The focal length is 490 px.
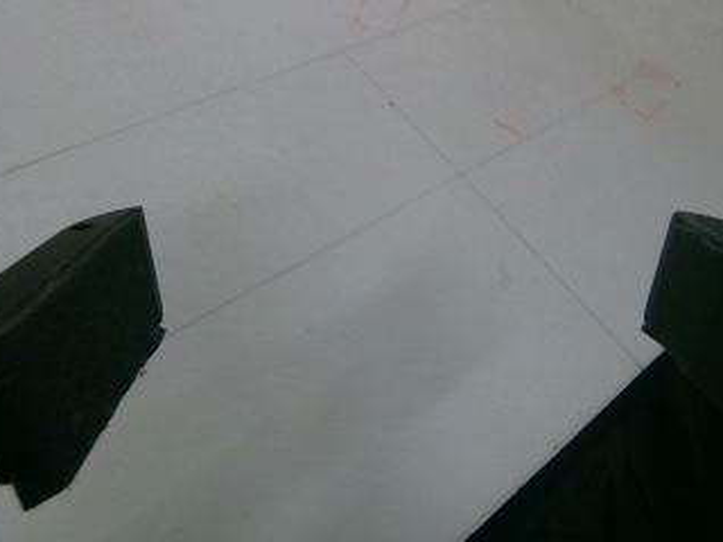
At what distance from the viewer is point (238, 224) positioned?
0.623 feet

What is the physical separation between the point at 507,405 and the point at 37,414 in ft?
0.478

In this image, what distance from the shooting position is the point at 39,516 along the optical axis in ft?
0.450

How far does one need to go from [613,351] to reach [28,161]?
23.7 cm

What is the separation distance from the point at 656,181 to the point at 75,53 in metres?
0.276

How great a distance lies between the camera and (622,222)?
216 mm

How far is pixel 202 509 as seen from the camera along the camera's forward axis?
0.466ft

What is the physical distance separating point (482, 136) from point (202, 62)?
0.136 m

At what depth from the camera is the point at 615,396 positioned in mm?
177

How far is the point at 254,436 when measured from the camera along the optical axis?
154 mm

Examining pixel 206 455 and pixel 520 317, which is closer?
pixel 206 455

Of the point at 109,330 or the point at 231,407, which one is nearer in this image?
the point at 109,330

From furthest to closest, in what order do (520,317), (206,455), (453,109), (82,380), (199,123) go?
1. (453,109)
2. (199,123)
3. (520,317)
4. (206,455)
5. (82,380)

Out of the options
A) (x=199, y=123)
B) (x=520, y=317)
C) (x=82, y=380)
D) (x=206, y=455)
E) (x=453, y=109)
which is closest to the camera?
(x=82, y=380)

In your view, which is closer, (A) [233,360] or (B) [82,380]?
(B) [82,380]

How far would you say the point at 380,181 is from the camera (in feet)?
0.686

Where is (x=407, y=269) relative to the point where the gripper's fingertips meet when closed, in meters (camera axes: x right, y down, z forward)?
(0.011, 0.004, 0.082)

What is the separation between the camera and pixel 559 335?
185 millimetres

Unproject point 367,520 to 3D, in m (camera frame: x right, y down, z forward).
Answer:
(0.002, 0.075, 0.146)

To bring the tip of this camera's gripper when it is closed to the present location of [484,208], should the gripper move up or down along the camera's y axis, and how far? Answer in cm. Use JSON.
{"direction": "up", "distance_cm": 2.2}

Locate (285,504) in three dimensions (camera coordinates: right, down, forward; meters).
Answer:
(-0.022, 0.069, 0.145)

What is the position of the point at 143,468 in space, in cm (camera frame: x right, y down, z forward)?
(-6.4, 5.8, 14.5)

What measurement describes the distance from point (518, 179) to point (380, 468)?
139 mm

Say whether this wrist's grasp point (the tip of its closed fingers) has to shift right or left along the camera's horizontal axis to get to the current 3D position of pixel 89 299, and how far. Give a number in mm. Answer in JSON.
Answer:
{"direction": "left", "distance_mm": 43}

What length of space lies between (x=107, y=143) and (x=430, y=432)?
0.554 ft

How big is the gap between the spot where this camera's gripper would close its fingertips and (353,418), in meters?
0.075

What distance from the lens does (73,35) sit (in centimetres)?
22.7
